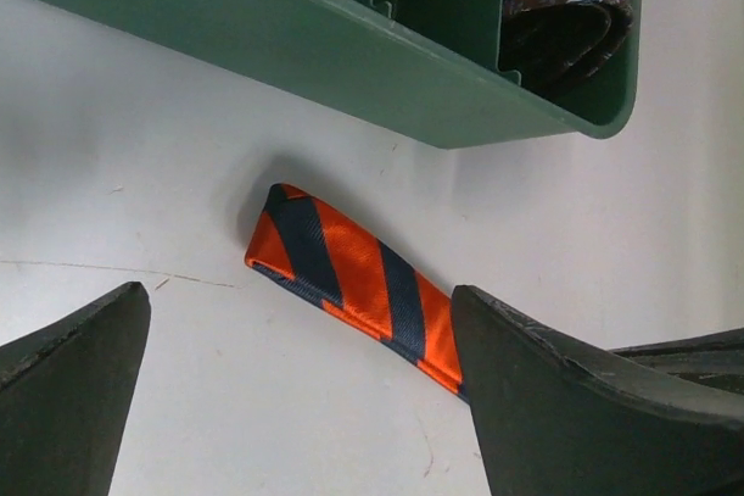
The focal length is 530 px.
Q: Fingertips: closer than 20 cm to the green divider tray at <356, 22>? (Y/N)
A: Y
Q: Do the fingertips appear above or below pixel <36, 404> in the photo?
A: In the photo, the fingertips are above pixel <36, 404>.
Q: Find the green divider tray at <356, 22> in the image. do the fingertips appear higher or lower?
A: The fingertips are lower in the image.
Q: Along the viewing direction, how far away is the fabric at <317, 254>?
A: I'd estimate 20.8 cm.
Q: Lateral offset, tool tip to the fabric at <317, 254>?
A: Roughly 0.8 cm right.
